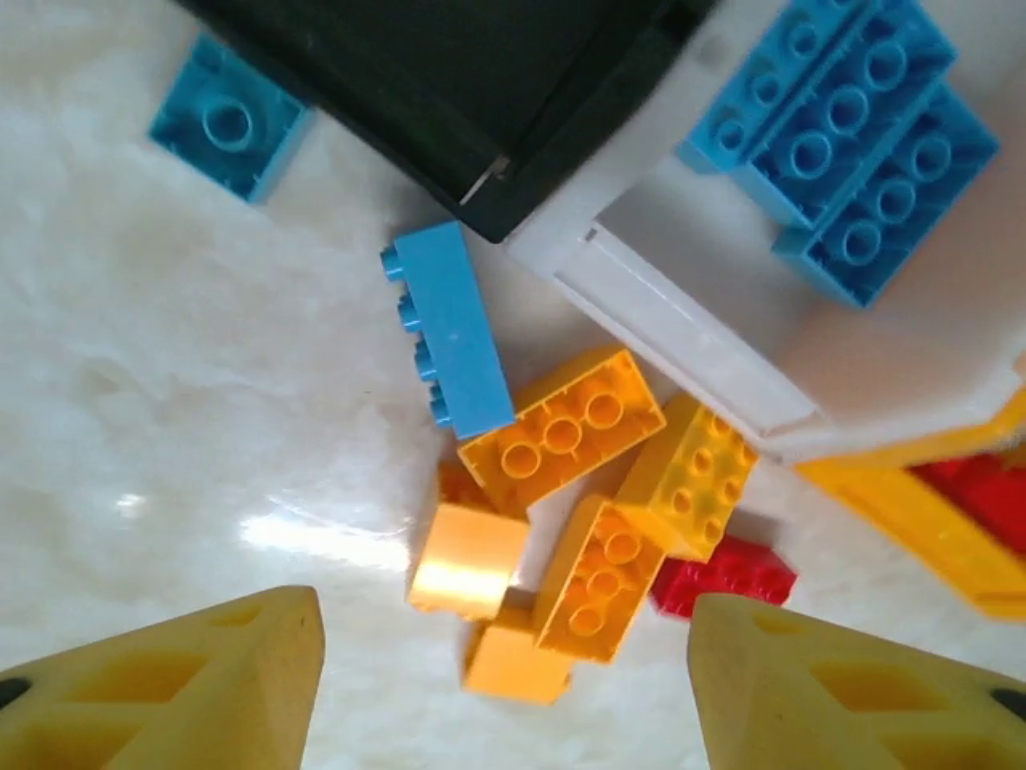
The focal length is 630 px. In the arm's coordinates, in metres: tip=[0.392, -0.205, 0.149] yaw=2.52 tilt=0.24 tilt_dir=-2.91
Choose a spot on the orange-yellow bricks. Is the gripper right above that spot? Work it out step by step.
Orange-yellow bricks: pixel (561, 430)
Going straight down, the gripper lands at: (453, 412)
Error right in the picture ≈ 0.038 m
Error up in the picture ≈ -0.011 m
Picture right, in the arm's axes = (cos(yaw), sin(yaw)) = (cos(2.52), sin(2.52)) = (-0.813, 0.582)
Picture up, in the arm's axes = (-sin(yaw), cos(yaw)) = (-0.582, -0.813)
Move = error right * picture right + error up * picture up = 0.038 * (-0.813, 0.582) + (-0.011) * (-0.582, -0.813) = (-0.024, 0.031) m
New position = tip + move = (0.392, -0.205) + (-0.024, 0.031) = (0.368, -0.174) m
Distance to move = sqrt((-0.024)^2 + 0.031^2) = 0.039 m
Lined up (within 0.02 m)? 0.039 >= 0.02, so no
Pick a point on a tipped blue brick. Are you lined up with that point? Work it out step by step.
Tipped blue brick: pixel (452, 329)
Going straight down, the gripper lands at: (453, 412)
Error right in the picture ≈ 0.000 m
Error up in the picture ≈ 0.026 m
Picture right, in the arm's axes = (cos(yaw), sin(yaw)) = (cos(2.52), sin(2.52)) = (-0.813, 0.582)
Picture up, in the arm's axes = (-sin(yaw), cos(yaw)) = (-0.582, -0.813)
Move = error right * picture right + error up * picture up = 0.000 * (-0.813, 0.582) + 0.026 * (-0.582, -0.813) = (-0.015, -0.021) m
New position = tip + move = (0.392, -0.205) + (-0.015, -0.021) = (0.377, -0.226) m
Distance to move = sqrt((-0.015)^2 + (-0.021)^2) = 0.026 m
Lined up (within 0.02 m)? 0.026 >= 0.02, so no
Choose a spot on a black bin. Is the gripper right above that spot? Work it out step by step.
Black bin: pixel (481, 97)
Going straight down, the gripper lands at: (453, 412)
Error right in the picture ≈ 0.012 m
Error up in the picture ≈ 0.093 m
Picture right, in the arm's axes = (cos(yaw), sin(yaw)) = (cos(2.52), sin(2.52)) = (-0.813, 0.582)
Picture up, in the arm's axes = (-sin(yaw), cos(yaw)) = (-0.582, -0.813)
Move = error right * picture right + error up * picture up = 0.012 * (-0.813, 0.582) + 0.093 * (-0.582, -0.813) = (-0.064, -0.069) m
New position = tip + move = (0.392, -0.205) + (-0.064, -0.069) = (0.328, -0.274) m
Distance to move = sqrt((-0.064)^2 + (-0.069)^2) = 0.094 m
Lined up (within 0.02 m)? 0.094 >= 0.02, so no
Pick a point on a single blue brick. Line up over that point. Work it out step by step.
Single blue brick: pixel (233, 113)
Going straight down, the gripper lands at: (453, 412)
Error right in the picture ≈ -0.058 m
Error up in the picture ≈ 0.085 m
Picture right, in the arm's axes = (cos(yaw), sin(yaw)) = (cos(2.52), sin(2.52)) = (-0.813, 0.582)
Picture up, in the arm's axes = (-sin(yaw), cos(yaw)) = (-0.582, -0.813)
Move = error right * picture right + error up * picture up = -0.058 * (-0.813, 0.582) + 0.085 * (-0.582, -0.813) = (-0.002, -0.103) m
New position = tip + move = (0.392, -0.205) + (-0.002, -0.103) = (0.390, -0.308) m
Distance to move = sqrt((-0.002)^2 + (-0.103)^2) = 0.103 m
Already lined up (within 0.02 m)? 0.103 >= 0.02, so no
